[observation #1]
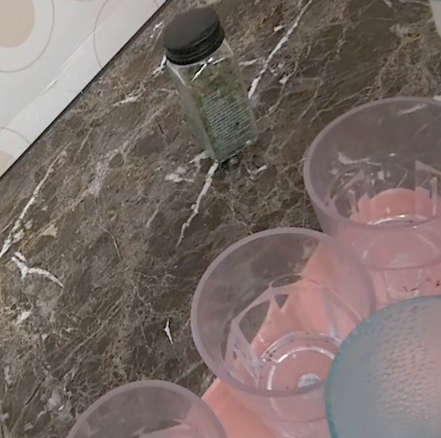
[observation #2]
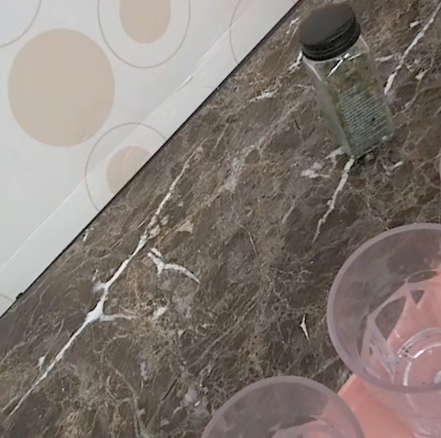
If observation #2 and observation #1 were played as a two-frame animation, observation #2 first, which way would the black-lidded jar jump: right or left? left
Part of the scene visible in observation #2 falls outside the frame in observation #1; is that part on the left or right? left
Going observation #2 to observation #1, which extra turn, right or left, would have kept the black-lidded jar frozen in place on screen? left
